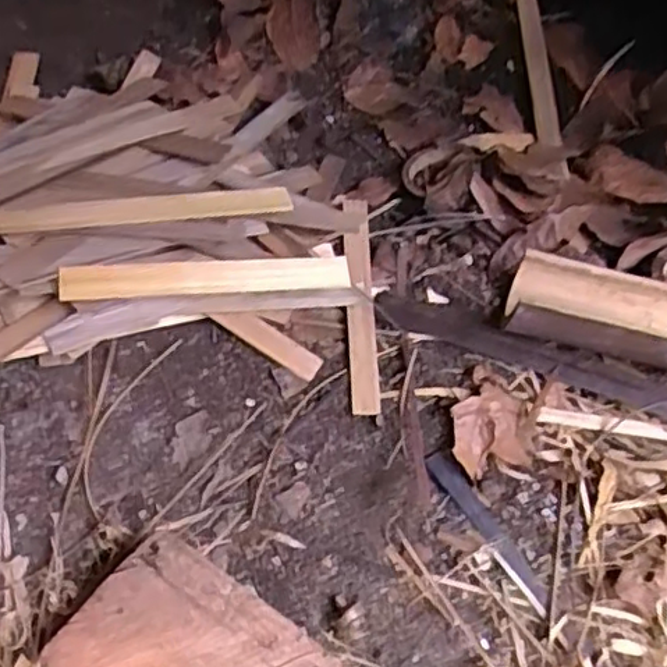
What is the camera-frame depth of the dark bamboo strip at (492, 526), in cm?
59.3
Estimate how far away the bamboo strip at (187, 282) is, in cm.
64.0
